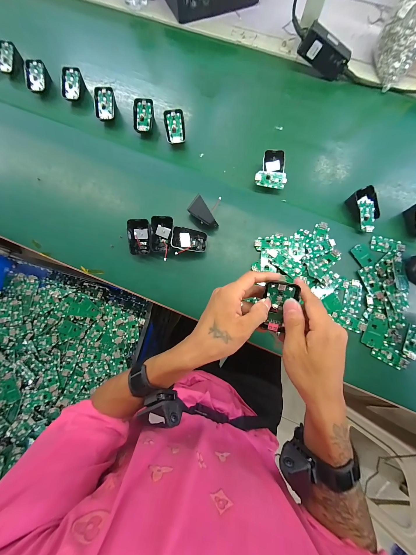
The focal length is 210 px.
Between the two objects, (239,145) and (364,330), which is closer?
(364,330)

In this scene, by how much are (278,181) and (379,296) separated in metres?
0.303

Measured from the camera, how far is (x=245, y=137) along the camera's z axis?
0.489m

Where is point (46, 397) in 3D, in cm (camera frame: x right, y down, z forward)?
(-37.6, 27.9, 48.3)

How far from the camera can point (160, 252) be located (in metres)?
0.419

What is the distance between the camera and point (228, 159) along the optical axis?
0.479 meters

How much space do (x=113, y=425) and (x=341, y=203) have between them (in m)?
0.590

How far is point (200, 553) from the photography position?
16.8cm

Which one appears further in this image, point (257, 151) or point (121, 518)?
point (257, 151)

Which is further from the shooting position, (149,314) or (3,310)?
(3,310)

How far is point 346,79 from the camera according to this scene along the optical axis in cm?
52.2

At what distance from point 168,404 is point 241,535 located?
0.441 ft

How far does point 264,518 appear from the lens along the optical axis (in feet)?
0.715

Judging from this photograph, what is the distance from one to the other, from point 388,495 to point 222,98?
5.488 feet

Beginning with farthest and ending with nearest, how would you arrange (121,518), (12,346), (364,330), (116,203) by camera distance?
1. (12,346)
2. (116,203)
3. (364,330)
4. (121,518)

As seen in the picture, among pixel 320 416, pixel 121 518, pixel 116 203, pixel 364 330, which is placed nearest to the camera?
pixel 121 518

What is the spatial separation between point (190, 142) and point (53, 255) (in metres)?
0.395

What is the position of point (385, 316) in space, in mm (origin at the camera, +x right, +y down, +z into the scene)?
(338, 75, 394)

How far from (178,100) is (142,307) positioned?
520mm

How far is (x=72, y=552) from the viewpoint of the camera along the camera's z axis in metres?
0.149

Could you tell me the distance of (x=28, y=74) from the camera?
0.500 m

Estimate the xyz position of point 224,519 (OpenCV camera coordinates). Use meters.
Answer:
(0.016, 0.236, 0.203)

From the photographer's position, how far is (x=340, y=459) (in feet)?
0.776
